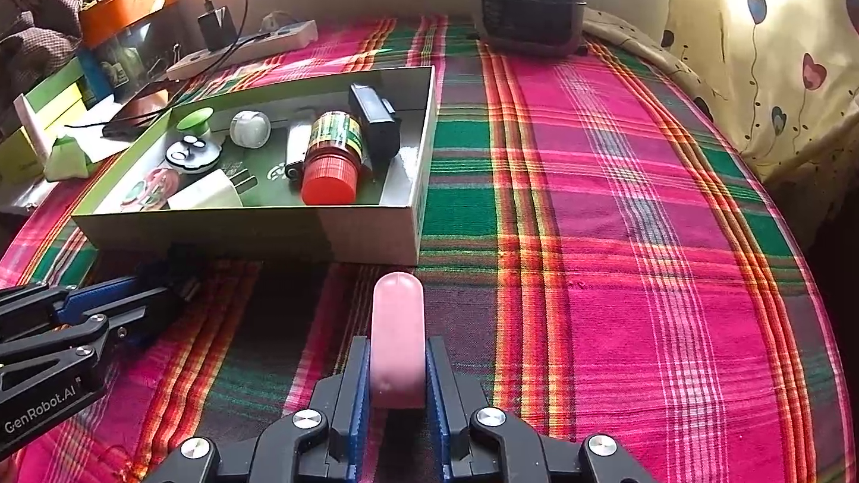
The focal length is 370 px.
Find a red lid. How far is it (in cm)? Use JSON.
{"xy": [330, 177], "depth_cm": 17.1}
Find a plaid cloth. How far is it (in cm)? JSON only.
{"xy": [608, 266], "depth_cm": 14.8}
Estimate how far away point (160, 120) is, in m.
0.264
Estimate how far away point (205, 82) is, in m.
0.422
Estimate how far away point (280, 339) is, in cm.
14.8
